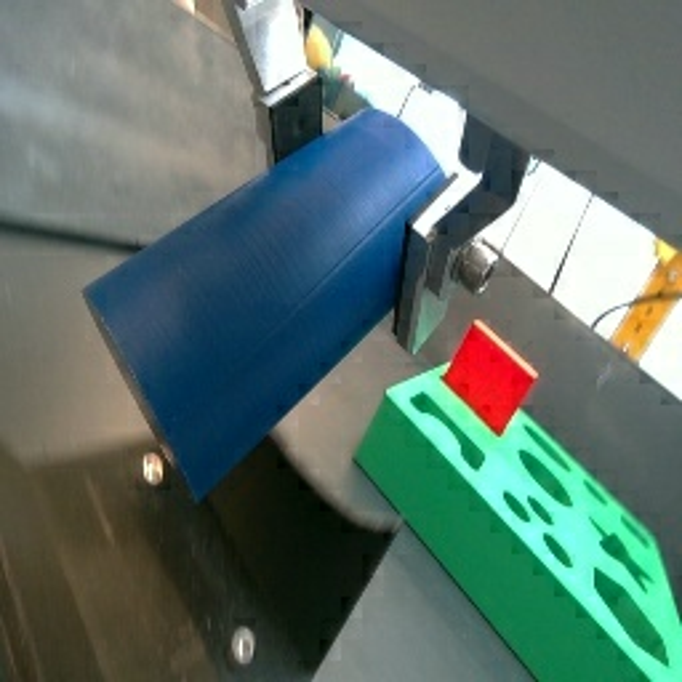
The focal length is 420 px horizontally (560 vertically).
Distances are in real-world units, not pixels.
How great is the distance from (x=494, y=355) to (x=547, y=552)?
136 mm

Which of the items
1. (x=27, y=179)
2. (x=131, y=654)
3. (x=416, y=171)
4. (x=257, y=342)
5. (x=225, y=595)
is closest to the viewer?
(x=257, y=342)

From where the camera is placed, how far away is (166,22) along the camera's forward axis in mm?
409

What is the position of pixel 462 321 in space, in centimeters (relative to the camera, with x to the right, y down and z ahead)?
(17.6, -2.0, 56.8)

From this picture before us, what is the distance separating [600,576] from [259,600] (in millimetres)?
248

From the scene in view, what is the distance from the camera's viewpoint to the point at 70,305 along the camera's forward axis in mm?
264

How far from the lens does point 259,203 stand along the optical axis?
4.36 inches

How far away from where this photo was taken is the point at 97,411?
0.219 metres

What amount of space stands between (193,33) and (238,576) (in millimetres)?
422

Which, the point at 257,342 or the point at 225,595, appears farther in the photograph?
the point at 225,595

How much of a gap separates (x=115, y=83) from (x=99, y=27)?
0.118ft

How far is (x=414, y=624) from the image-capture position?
0.236 m

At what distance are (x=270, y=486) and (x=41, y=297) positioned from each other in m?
0.180

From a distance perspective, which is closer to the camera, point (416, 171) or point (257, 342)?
point (257, 342)

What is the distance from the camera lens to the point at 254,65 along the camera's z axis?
12.5cm

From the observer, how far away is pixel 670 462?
450 millimetres

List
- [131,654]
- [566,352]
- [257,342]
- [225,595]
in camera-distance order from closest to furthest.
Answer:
[257,342], [131,654], [225,595], [566,352]

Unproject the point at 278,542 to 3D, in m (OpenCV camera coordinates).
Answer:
(-0.024, 0.067, 0.183)

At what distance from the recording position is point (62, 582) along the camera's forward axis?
0.145m

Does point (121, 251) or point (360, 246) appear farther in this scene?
point (121, 251)

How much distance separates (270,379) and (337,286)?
0.99 inches

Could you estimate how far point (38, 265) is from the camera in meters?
0.273

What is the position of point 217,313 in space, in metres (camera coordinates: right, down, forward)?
(-0.027, -0.005, 0.097)
